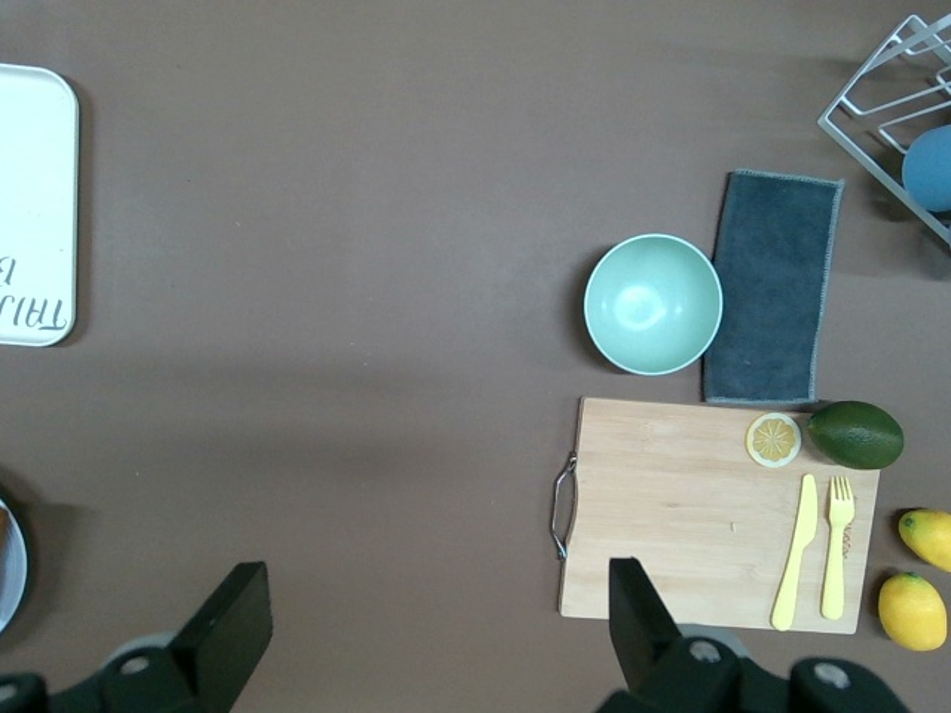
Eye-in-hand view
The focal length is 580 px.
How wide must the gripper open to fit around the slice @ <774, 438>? 59 mm.
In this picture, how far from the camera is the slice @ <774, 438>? 599 mm.
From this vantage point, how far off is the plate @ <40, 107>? 550 mm.
